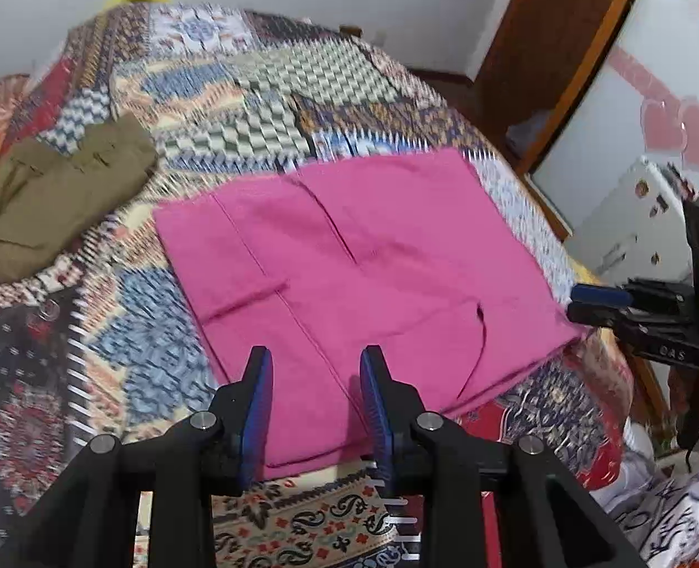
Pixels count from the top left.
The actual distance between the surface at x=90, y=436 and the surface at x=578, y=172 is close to 61.4 inches.
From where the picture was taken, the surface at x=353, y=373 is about 6.0 inches away.
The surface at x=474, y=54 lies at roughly 74.2 inches from the camera.
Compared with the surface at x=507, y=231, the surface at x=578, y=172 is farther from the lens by 30.4 inches.
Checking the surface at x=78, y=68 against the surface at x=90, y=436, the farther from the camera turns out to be the surface at x=78, y=68.
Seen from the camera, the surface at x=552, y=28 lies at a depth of 51.0 inches.
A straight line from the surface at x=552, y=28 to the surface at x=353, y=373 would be 88.5 inches long.
